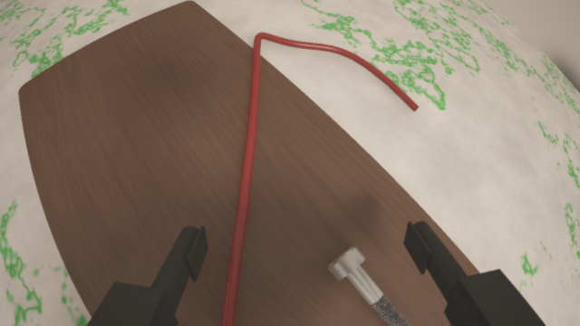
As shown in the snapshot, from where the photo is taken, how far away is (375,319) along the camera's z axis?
0.139m

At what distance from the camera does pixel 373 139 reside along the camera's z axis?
20.1cm

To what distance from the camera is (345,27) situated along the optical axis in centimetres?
27.0

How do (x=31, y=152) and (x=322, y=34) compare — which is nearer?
(x=31, y=152)

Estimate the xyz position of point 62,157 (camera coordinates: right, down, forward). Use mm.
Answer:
(-157, -4, 153)

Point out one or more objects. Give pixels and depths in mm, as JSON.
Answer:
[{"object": "bolt", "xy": [365, 285], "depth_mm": 134}]

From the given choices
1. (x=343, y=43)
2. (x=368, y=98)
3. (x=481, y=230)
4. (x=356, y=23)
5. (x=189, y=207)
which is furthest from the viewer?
(x=356, y=23)

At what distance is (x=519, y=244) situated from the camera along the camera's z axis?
17.7 cm

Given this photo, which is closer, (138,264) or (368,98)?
(138,264)

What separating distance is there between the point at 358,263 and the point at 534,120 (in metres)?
0.325

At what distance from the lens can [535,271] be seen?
0.166 m

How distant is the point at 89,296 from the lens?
11.8 cm

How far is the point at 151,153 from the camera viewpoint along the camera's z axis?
16.7 cm

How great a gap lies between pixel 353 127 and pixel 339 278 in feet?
0.363

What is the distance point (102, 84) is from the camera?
0.614 ft

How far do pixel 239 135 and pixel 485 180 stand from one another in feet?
0.663

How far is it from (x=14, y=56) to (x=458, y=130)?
465mm

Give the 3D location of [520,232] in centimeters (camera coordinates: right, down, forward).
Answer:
(19.8, 6.0, 18.3)
